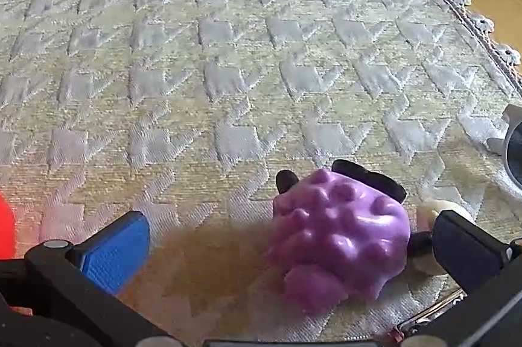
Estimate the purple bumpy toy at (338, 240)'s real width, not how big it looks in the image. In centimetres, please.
approx. 4.6 centimetres

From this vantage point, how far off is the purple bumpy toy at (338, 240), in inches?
approx. 5.5 inches

